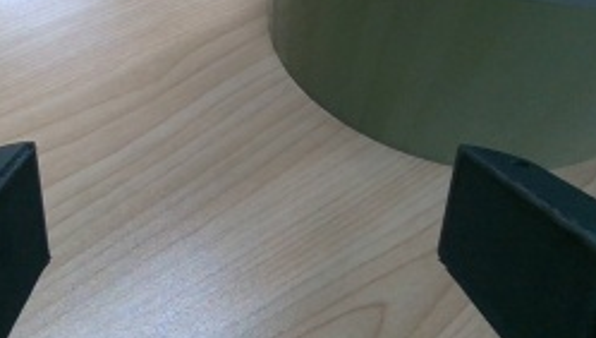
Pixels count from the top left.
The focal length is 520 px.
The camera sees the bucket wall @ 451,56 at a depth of 15.8 cm.
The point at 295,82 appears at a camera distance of 21.5 cm.
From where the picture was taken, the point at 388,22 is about 16.0 cm away.
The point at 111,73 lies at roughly 20.6 cm from the camera.
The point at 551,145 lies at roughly 18.8 cm from the camera.
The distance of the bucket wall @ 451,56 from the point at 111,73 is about 12.9 cm.
